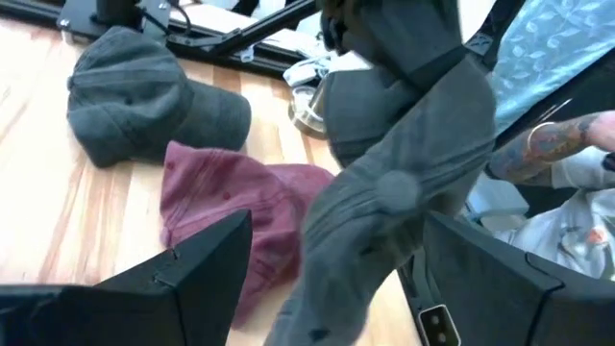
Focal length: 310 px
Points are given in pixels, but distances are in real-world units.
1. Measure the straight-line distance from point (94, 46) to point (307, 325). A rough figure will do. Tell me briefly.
Straight-line distance, point (94, 46) to point (307, 325): 0.41 metres.
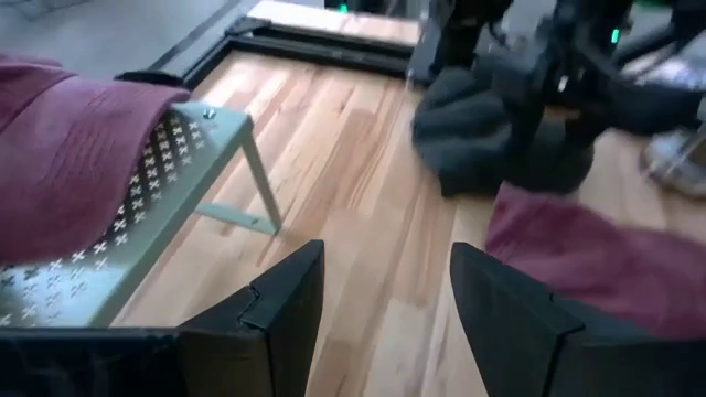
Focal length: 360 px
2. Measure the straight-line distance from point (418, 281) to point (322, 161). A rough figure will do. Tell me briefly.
Straight-line distance, point (418, 281) to point (322, 161): 0.19 metres.
